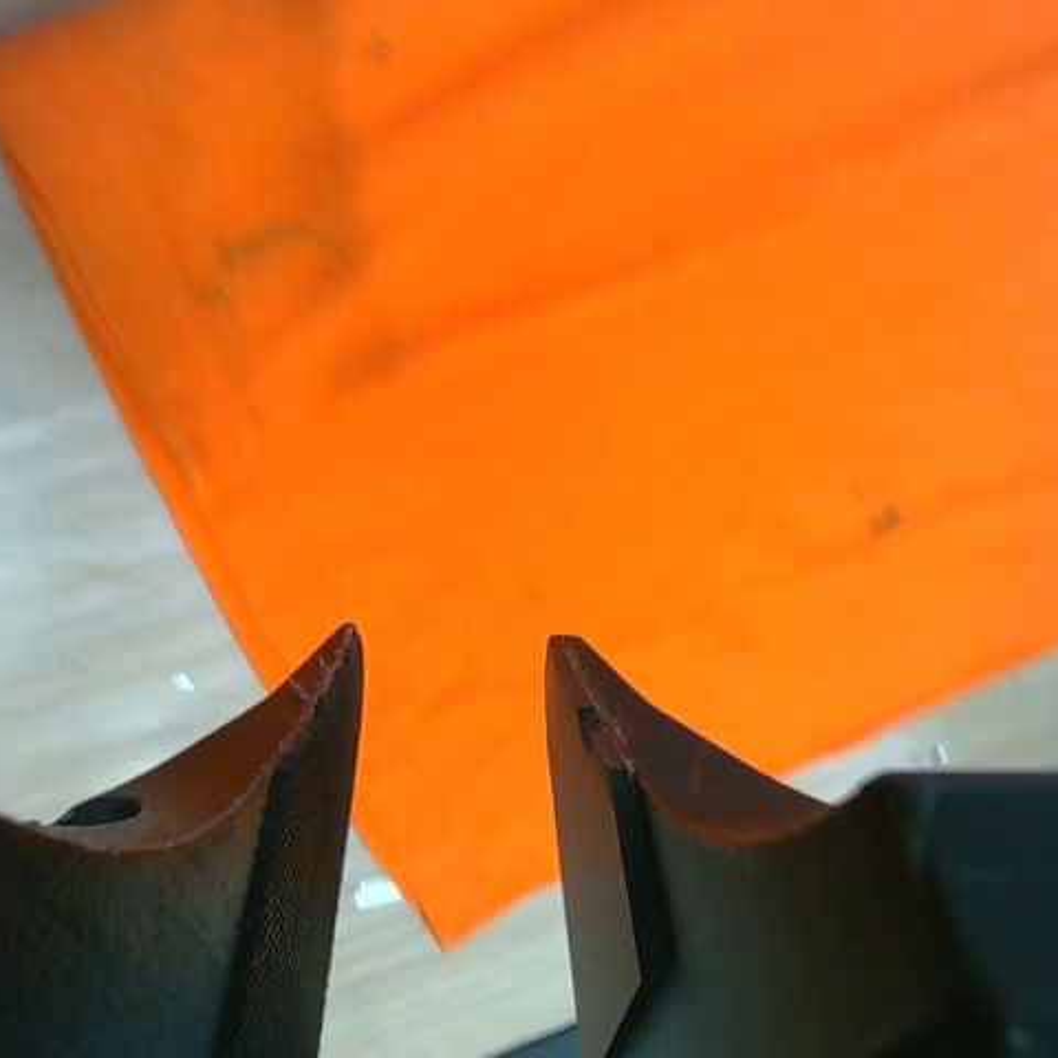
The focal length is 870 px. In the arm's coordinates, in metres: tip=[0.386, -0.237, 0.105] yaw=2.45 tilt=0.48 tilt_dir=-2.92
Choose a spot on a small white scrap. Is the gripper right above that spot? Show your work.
Small white scrap: pixel (375, 891)
Spot straight below the gripper: (355, 441)
Offset right in the image: about -0.002 m
Offset up in the image: about -0.184 m
Image right, in the arm's axes = (cos(yaw), sin(yaw)) = (cos(2.45), sin(2.45)) = (-0.770, 0.638)
Image up, in the arm's axes = (-sin(yaw), cos(yaw)) = (-0.638, -0.770)
Move = offset right * image right + offset up * image up = -0.002 * (-0.770, 0.638) + (-0.184) * (-0.638, -0.770) = (0.119, 0.140) m
Target = tip + move = (0.386, -0.237) + (0.119, 0.140) = (0.505, -0.097) m
Distance to move = sqrt(0.119^2 + 0.140^2) = 0.184 m
Lined up (within 0.02 m)? 0.184 >= 0.02, so no
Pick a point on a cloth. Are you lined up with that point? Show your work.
Cloth: pixel (728, 340)
Spot straight below the gripper: (355, 441)
Offset right in the image: about 0.107 m
Offset up in the image: about 0.018 m
Image right, in the arm's axes = (cos(yaw), sin(yaw)) = (cos(2.45), sin(2.45)) = (-0.770, 0.638)
Image up, in the arm's axes = (-sin(yaw), cos(yaw)) = (-0.638, -0.770)
Move = offset right * image right + offset up * image up = 0.107 * (-0.770, 0.638) + 0.018 * (-0.638, -0.770) = (-0.094, 0.054) m
Target = tip + move = (0.386, -0.237) + (-0.094, 0.054) = (0.292, -0.183) m
Distance to move = sqrt((-0.094)^2 + 0.054^2) = 0.108 m
Lined up (within 0.02 m)? 0.108 >= 0.02, so no
